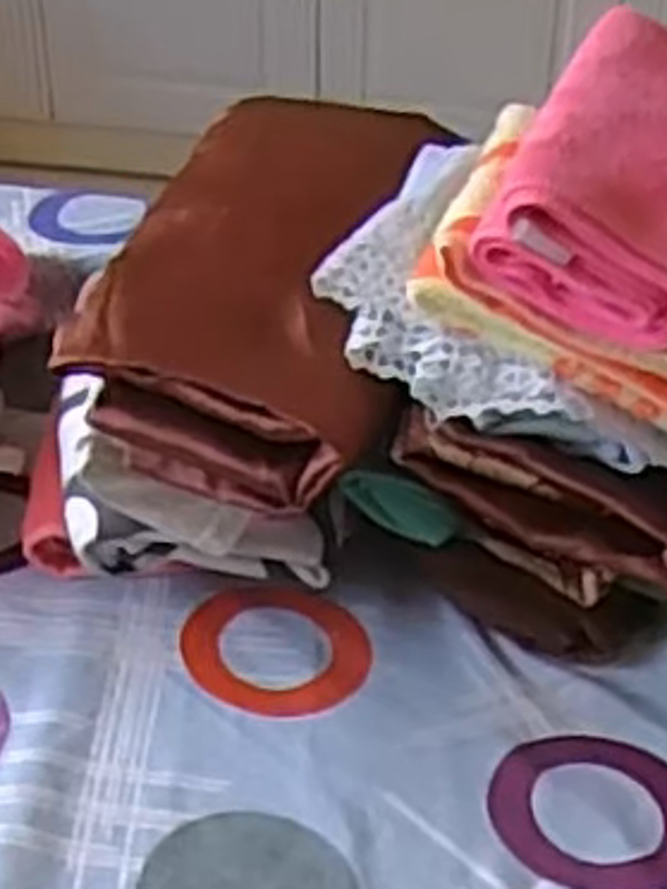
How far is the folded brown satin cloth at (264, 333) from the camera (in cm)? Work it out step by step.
Edge pixels: (290, 97), (206, 497)
Actual size ≈ 20.7 cm
Size in pixels = √((290 − 206)² + (497 − 97)²) = 409 px
Focal length ≈ 1460 px
Distance = focal length × actual size ÷ size in pixels = 1460 × 20.7 ÷ 409 = 73.9 cm
